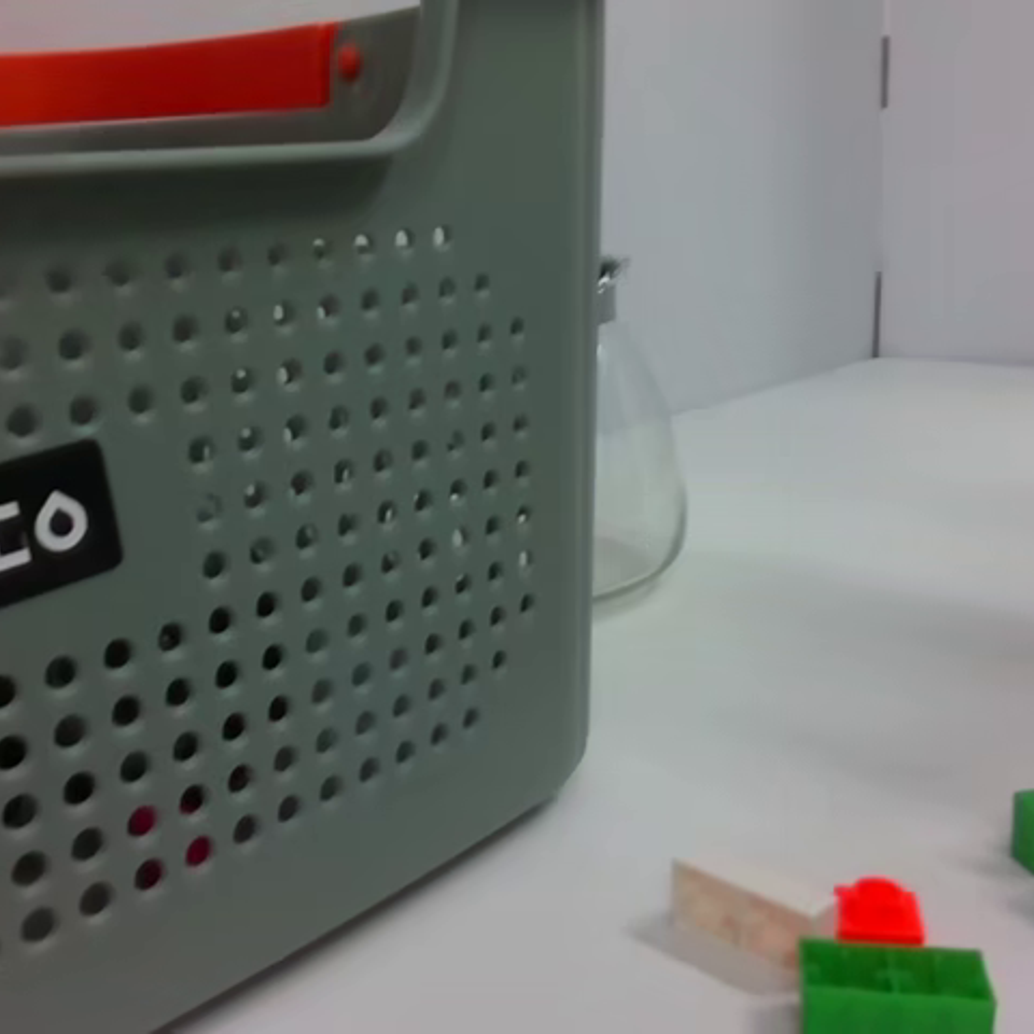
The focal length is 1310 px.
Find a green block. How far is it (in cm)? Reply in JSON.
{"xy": [862, 989], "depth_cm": 23.0}
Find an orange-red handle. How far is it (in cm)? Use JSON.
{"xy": [266, 70], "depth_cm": 40.5}
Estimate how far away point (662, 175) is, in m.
0.718
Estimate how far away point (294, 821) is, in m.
0.249
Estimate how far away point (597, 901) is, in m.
0.283
